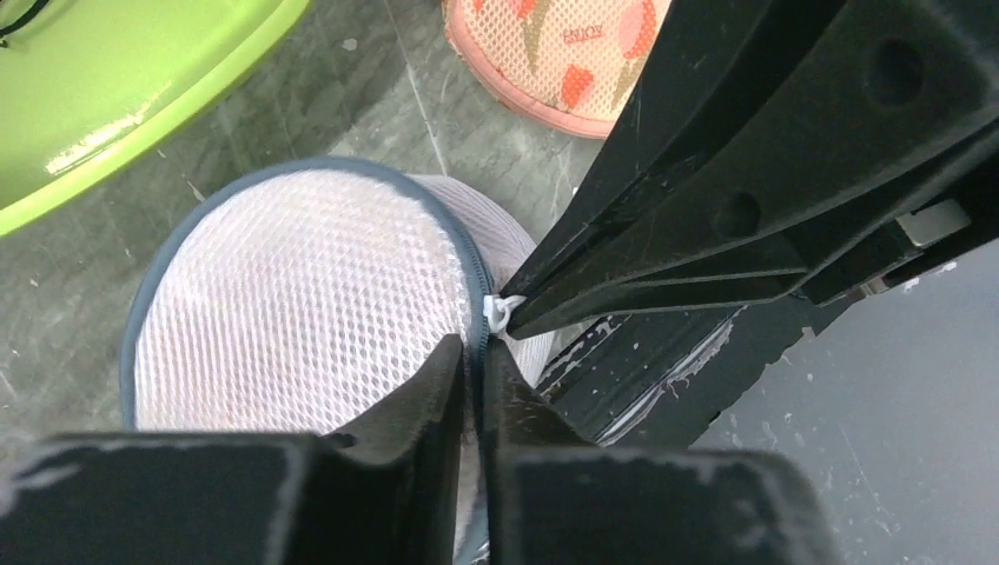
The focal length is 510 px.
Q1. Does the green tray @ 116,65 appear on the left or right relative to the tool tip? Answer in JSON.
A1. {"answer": "left"}

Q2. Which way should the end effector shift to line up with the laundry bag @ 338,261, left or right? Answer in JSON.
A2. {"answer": "left"}

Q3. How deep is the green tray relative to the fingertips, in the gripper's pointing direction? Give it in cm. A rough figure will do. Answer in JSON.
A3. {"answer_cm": 17}

